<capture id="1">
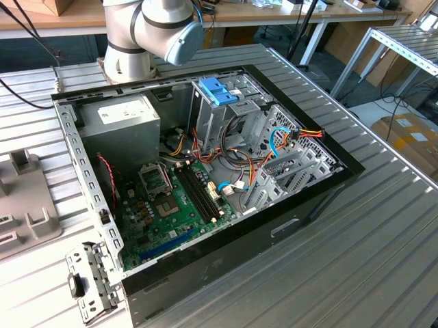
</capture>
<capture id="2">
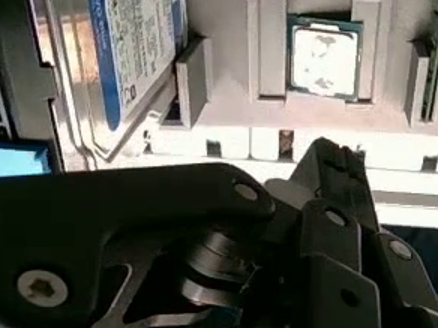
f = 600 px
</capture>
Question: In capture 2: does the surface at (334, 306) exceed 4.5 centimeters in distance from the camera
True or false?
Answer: true

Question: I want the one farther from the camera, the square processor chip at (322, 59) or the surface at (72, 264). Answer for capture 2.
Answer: square processor chip at (322, 59)

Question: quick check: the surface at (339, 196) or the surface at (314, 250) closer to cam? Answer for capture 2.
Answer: surface at (314, 250)

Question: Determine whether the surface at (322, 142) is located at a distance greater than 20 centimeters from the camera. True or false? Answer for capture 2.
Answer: false

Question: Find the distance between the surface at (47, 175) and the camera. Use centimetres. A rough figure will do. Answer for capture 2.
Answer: 9

